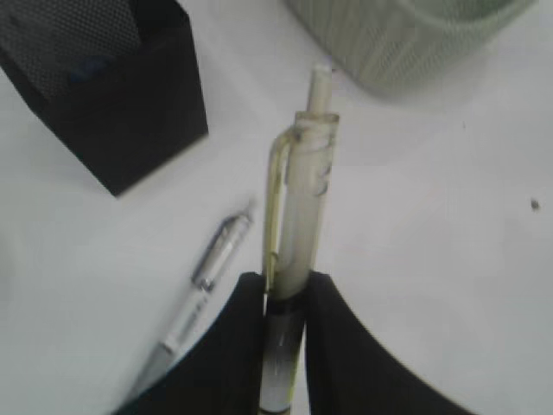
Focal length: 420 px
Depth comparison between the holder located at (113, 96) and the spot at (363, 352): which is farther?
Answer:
The more distant is the holder located at (113, 96).
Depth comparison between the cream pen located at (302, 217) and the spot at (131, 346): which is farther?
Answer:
The more distant is the spot at (131, 346).
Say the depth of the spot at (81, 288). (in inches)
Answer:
10 in.
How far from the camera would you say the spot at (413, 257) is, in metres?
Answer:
The camera is 0.27 m from the spot at (413, 257).
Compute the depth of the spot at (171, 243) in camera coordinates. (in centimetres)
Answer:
26 cm.
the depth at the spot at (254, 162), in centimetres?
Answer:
It's 28 cm away.
